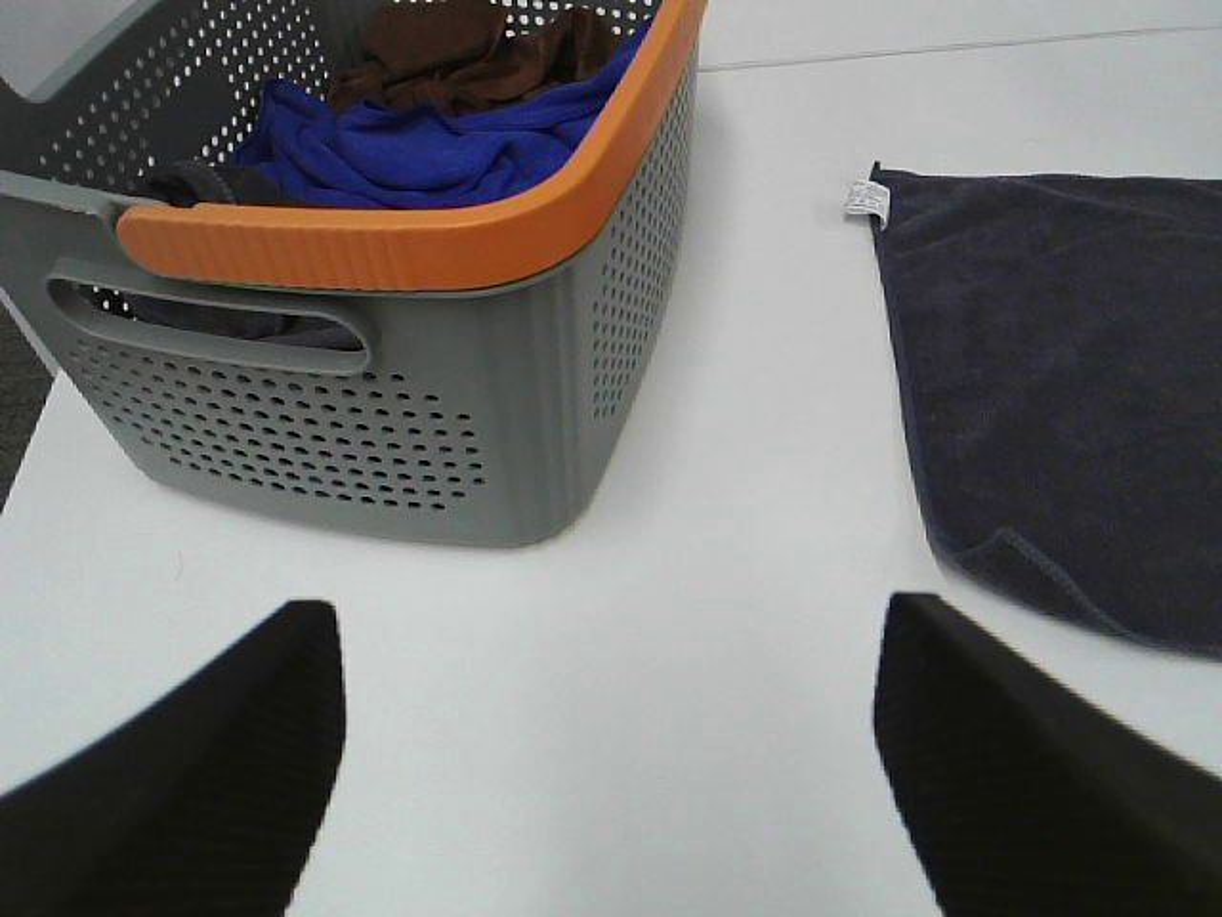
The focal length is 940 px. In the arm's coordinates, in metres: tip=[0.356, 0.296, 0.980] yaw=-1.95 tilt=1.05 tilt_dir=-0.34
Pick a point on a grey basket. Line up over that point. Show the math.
Grey basket: at (472, 425)
Going straight down, the gripper lands: below the picture
Gap right in the picture ≈ -0.057 m
Gap up in the picture ≈ 0.168 m
Picture right, in the arm's axes = (cos(yaw), sin(yaw)) = (cos(-1.95), sin(-1.95)) = (-0.370, -0.929)
Picture up, in the arm's axes = (-sin(yaw), cos(yaw)) = (0.929, -0.370)
Move = gap right * picture right + gap up * picture up = -0.057 * (-0.370, -0.929) + 0.168 * (0.929, -0.370) = (0.177, -0.009) m
Goal = tip + move = (0.356, 0.296) + (0.177, -0.009) = (0.533, 0.287) m
Distance to move = sqrt(0.177^2 + (-0.009)^2) = 0.177 m
Lined up before moving (within 0.02 m)? 0.177 >= 0.02, so no
